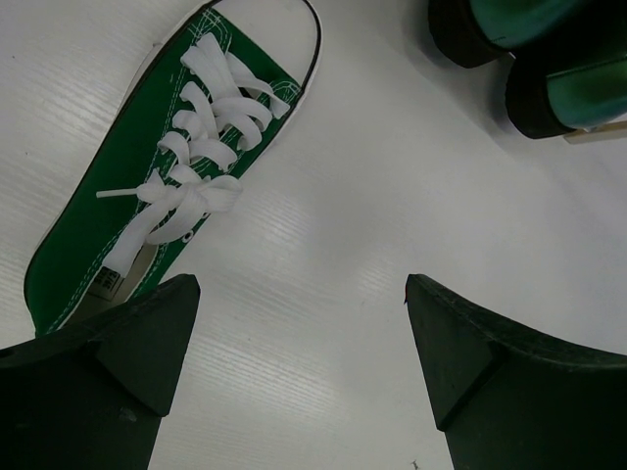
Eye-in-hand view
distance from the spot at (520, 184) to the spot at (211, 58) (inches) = 13
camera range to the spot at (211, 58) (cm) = 20
